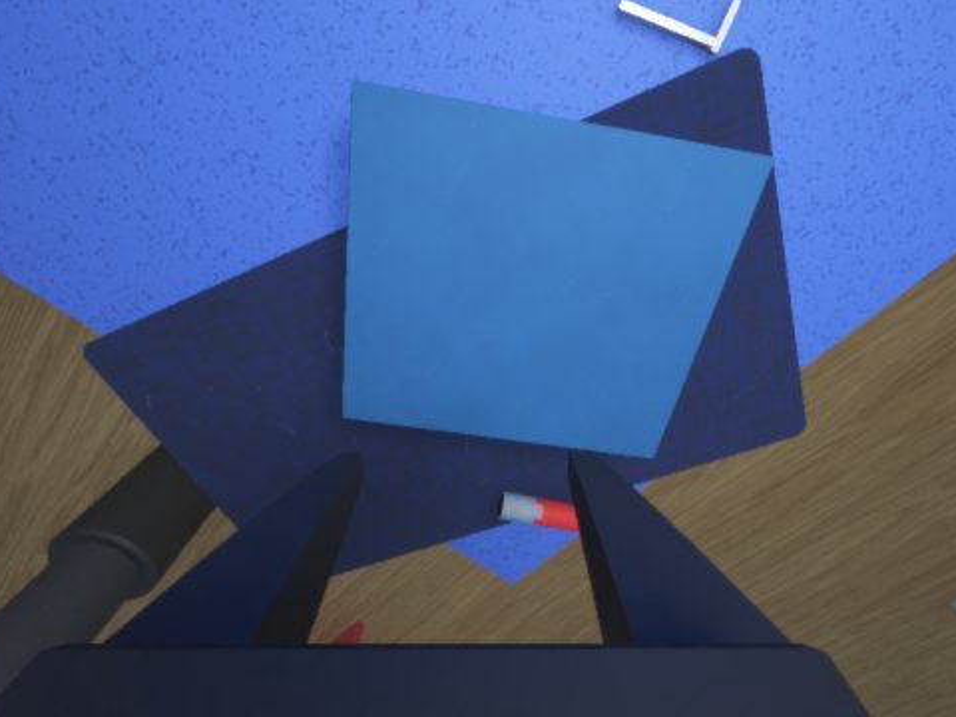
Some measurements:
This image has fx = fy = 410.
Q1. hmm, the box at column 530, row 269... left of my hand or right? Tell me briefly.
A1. Confirmed: right.

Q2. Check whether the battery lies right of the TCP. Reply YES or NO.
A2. YES.

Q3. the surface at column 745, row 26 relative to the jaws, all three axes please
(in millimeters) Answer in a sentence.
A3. Move 142 millimeters to the right, 155 millimeters up and 159 millimeters forward.

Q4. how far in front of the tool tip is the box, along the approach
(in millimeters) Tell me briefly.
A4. Something like 112 millimeters.

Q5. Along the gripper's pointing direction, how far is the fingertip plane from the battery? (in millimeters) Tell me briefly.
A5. 148 millimeters or so.

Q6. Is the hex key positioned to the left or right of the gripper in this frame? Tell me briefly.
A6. Should be right.

